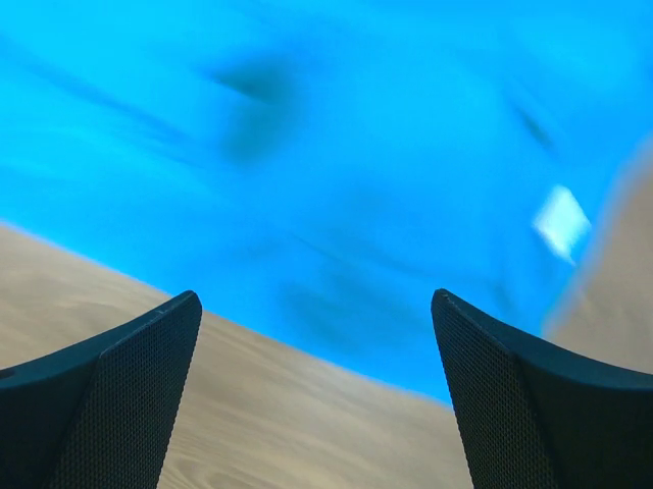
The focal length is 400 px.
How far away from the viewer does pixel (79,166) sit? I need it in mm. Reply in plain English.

Approximately 220 mm.

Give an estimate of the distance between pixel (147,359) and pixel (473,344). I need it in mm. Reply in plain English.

approx 88 mm

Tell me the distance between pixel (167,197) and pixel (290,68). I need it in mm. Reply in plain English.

Looks like 96 mm.

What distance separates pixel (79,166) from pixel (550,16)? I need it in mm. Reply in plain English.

Just about 261 mm.

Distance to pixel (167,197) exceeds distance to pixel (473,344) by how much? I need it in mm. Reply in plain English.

114 mm behind.

